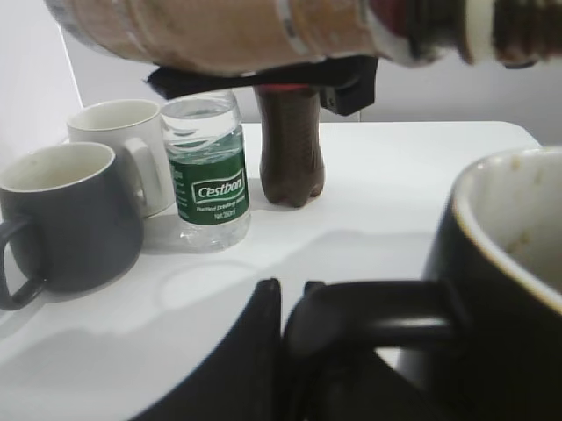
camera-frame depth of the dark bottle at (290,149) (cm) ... 37
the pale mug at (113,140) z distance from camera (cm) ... 35
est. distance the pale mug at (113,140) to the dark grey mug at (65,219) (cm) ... 9
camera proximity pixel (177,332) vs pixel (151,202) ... pixel (177,332)
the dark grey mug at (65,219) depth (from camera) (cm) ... 28
